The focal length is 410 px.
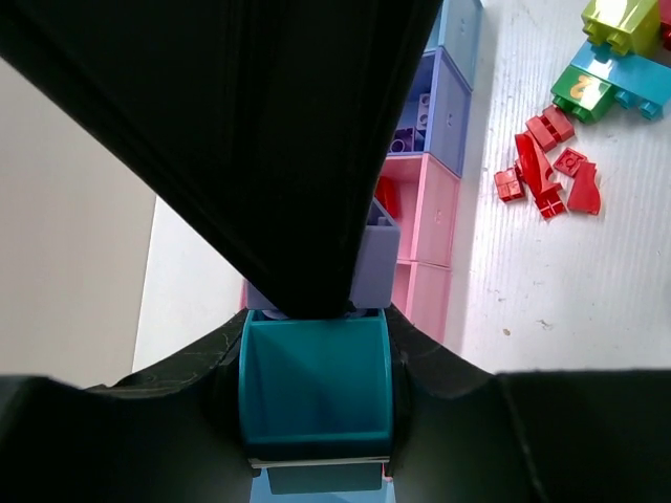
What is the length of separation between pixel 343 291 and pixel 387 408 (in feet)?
0.084

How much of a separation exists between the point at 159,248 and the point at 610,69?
53.0cm

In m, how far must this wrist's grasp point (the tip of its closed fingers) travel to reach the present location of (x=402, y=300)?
0.216

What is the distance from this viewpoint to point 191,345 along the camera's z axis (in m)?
0.096

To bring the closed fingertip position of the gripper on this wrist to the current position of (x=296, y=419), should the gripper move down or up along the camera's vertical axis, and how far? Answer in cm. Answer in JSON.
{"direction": "down", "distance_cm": 1.8}

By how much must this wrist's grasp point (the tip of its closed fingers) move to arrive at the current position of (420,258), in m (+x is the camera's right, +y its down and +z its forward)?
(0.063, -0.016, 0.134)

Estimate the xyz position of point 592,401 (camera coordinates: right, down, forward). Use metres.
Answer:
(0.020, 0.011, 0.032)

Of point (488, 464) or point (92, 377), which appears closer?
point (488, 464)

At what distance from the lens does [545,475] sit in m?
0.032

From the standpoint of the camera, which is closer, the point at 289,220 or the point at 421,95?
the point at 289,220

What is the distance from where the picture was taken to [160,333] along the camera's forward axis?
0.546 m

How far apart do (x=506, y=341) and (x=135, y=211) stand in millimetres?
490

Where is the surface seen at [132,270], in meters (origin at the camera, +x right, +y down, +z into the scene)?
(-0.283, 0.019, 0.561)

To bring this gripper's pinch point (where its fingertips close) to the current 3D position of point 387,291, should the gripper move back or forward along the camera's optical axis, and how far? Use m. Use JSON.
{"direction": "back", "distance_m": 0.044}

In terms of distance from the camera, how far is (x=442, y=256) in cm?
32.2

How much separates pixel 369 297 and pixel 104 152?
530 millimetres

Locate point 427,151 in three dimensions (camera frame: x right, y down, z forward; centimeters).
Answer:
(6.0, -7.2, 27.8)

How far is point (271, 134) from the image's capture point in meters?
0.064

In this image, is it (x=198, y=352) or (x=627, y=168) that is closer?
(x=198, y=352)

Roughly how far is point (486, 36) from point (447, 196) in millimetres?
144

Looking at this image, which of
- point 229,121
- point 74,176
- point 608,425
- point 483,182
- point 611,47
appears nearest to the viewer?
point 608,425

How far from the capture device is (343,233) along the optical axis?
7.8 centimetres

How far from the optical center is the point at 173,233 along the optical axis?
55.1 centimetres

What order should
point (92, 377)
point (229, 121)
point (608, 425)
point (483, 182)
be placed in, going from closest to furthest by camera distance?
point (608, 425) < point (229, 121) < point (483, 182) < point (92, 377)

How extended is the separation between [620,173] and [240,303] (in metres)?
0.377

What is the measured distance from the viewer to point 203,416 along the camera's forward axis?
0.072 meters

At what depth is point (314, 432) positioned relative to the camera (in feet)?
0.282
